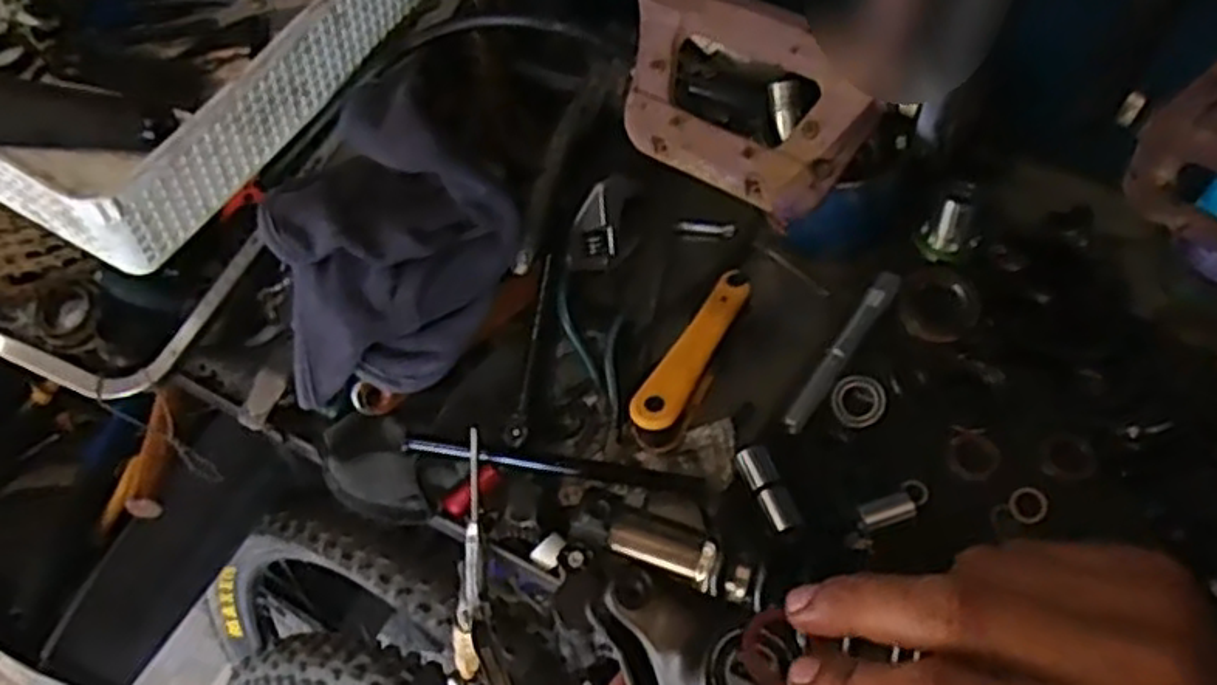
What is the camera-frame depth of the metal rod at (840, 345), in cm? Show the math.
Edge pixels: (894, 273), (787, 432)
Real size parallel to the image plane ≈ 12.3 cm
Size in the image = sqrt((894 - 787)^2 + (432 - 273)^2) = 192 px
Focal length ≈ 950 px
Depth = focal length * real size / size in the image = 950 * 12.3 / 192 = 60.9 cm
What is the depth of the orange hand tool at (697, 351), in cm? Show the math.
Edge pixels: (749, 279), (639, 430)
Real size parallel to the image plane ≈ 11.7 cm
Size in the image = sqrt((749 - 639)^2 + (430 - 279)^2) = 187 px
Depth = focal length * real size / size in the image = 950 * 11.7 / 187 = 59.4 cm
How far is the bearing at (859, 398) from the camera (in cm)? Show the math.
Edge pixels: (830, 401), (887, 401)
Real size parallel to the image plane ≈ 3.7 cm
Size in the image = 887 - 830 = 57 px
Depth = focal length * real size / size in the image = 950 * 3.7 / 57 = 61.7 cm
